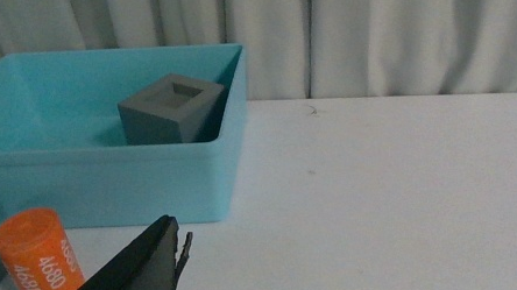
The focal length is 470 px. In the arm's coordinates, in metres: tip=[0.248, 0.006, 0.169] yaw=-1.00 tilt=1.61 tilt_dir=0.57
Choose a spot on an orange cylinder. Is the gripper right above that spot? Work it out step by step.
Orange cylinder: at (39, 260)
Going straight down, the gripper lands: below the picture
Error right in the picture ≈ -0.222 m
Error up in the picture ≈ 0.180 m
Picture right, in the arm's axes = (cos(yaw), sin(yaw)) = (cos(-1.00), sin(-1.00)) = (0.540, -0.841)
Picture up, in the arm's axes = (-sin(yaw), cos(yaw)) = (0.841, 0.540)
Move = error right * picture right + error up * picture up = -0.222 * (0.540, -0.841) + 0.180 * (0.841, 0.540) = (0.031, 0.284) m
Target = tip + move = (0.248, 0.006) + (0.031, 0.284) = (0.279, 0.290) m
Distance to move = sqrt(0.031^2 + 0.284^2) = 0.286 m
Lined up (within 0.02 m)? 0.286 >= 0.02, so no
